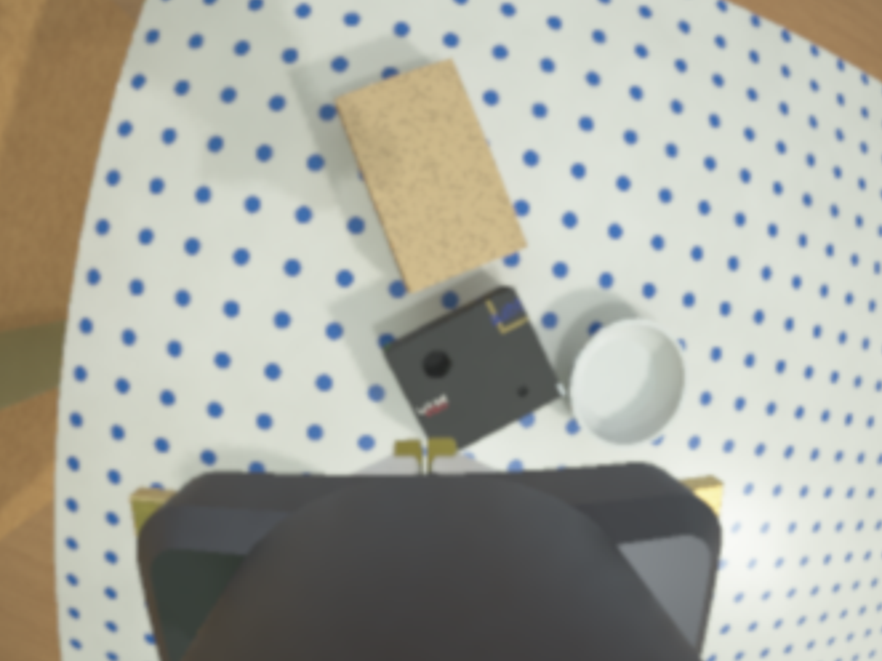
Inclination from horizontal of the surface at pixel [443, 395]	0°
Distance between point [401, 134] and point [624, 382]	0.23 metres
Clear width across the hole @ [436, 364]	0.02 metres
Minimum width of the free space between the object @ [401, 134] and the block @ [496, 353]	0.02 metres
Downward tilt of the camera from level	81°
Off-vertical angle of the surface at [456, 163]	90°
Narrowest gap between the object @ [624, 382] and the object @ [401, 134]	0.07 metres
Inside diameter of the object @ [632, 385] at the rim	0.08 metres
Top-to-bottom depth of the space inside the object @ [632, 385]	0.02 metres
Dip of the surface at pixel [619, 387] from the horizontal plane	0°
